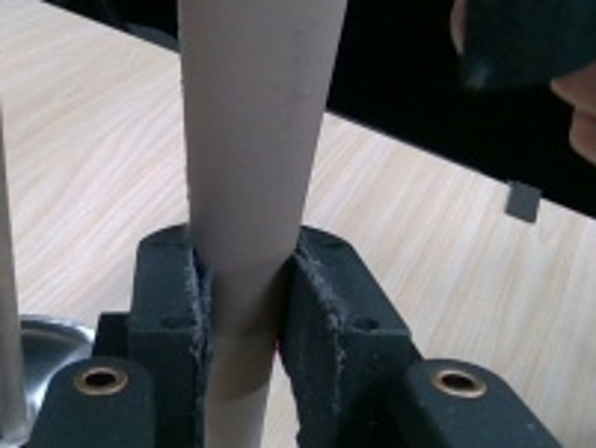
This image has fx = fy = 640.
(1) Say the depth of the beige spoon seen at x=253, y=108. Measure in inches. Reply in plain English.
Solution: Its depth is about 2.9 inches.
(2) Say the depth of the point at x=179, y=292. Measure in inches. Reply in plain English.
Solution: Its depth is about 3.1 inches.
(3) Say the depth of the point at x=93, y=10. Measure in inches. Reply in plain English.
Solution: Its depth is about 62.4 inches.
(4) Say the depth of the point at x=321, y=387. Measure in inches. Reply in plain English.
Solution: Its depth is about 3.2 inches.
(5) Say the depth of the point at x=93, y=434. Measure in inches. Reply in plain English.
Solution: Its depth is about 2.3 inches.
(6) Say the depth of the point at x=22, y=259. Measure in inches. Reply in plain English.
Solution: Its depth is about 14.1 inches.
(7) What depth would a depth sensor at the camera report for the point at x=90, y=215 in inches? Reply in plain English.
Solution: Around 15.8 inches.
